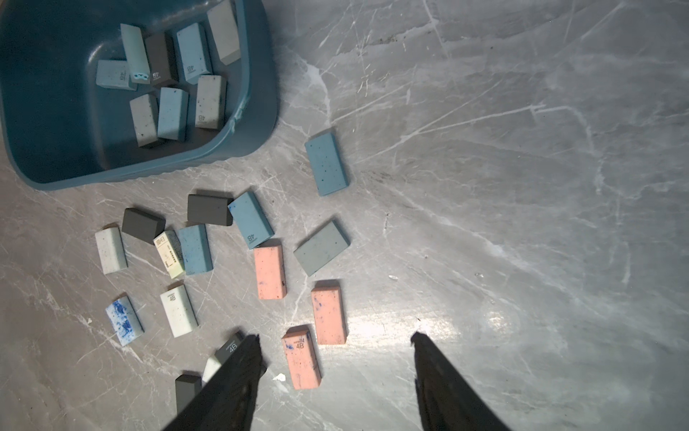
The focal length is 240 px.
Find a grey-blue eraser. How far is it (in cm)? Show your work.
Location: (321, 147)
Edges: (318, 137), (334, 191)
Apparent span = √((334 − 318)² + (191 − 137)²) = 56 px
True span ≈ 4.5 cm
Distance = focal length × true span ÷ apparent span = 240 × 4.5 ÷ 56 = 19.3 cm
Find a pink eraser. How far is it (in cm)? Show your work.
Location: (266, 255)
Edges: (256, 274), (284, 271)
Apparent span = √((284 − 256)² + (274 − 271)²) = 28 px
True span ≈ 2.6 cm
Distance = focal length × true span ÷ apparent span = 240 × 2.6 ÷ 28 = 22.3 cm
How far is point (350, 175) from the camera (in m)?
0.207
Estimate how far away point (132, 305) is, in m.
0.271
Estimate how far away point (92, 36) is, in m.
0.249
